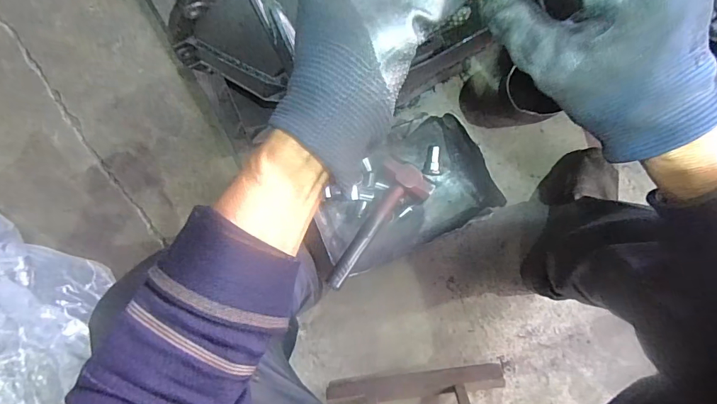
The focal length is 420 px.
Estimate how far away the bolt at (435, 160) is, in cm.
74.1
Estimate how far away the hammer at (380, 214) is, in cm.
72.2
